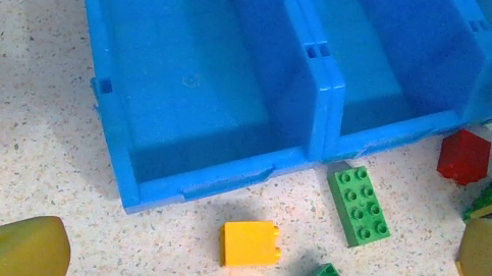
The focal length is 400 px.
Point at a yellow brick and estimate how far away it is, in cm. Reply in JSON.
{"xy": [251, 242], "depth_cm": 30.1}
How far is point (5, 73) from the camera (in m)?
0.349
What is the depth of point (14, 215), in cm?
30.3
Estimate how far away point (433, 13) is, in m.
0.361
